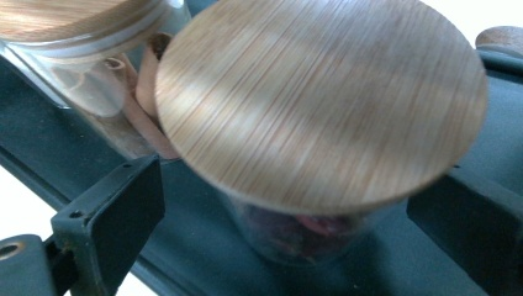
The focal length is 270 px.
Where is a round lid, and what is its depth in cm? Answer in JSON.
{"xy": [322, 94], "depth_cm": 5.3}
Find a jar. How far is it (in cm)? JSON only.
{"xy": [85, 46], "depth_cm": 8.2}
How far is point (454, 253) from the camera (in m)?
0.08
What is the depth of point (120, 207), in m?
0.07
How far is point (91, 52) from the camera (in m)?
0.09
